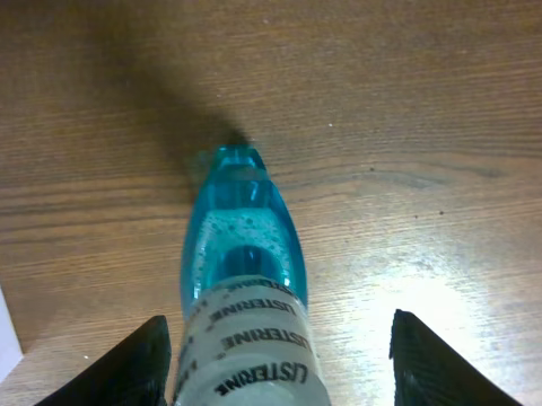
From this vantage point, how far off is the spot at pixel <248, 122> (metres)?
0.22 m

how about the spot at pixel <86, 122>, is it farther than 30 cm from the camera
Nope

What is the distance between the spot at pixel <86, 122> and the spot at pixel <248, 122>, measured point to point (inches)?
4 in

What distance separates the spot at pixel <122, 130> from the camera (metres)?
0.22 m

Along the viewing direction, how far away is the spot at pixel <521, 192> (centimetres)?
25 cm

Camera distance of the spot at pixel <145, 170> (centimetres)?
23 cm

